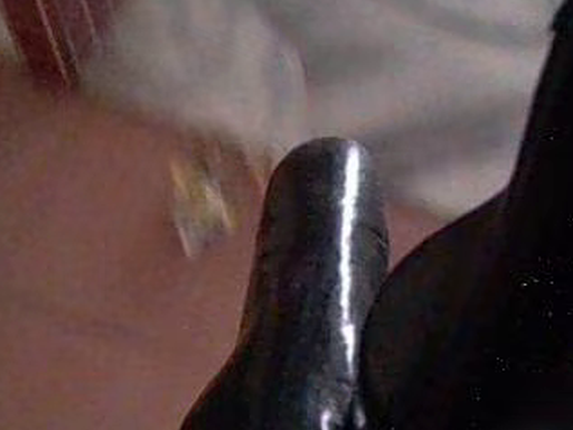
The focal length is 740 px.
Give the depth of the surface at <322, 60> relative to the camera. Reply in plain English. The picture puts the surface at <322, 60> at a depth of 1016 millimeters.
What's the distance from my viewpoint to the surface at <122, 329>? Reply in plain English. The camera depth at the surface at <122, 329> is 864 millimeters.
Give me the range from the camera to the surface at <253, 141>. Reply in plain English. In camera coordinates, the surface at <253, 141> has a depth of 960 millimeters.
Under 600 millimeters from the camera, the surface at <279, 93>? No.
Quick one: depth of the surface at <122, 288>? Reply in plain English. The depth of the surface at <122, 288> is 881 millimeters.
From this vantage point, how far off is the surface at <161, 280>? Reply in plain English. In camera coordinates, the surface at <161, 280> has a depth of 885 millimeters.
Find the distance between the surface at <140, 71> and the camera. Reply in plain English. The surface at <140, 71> is at a depth of 987 millimeters.
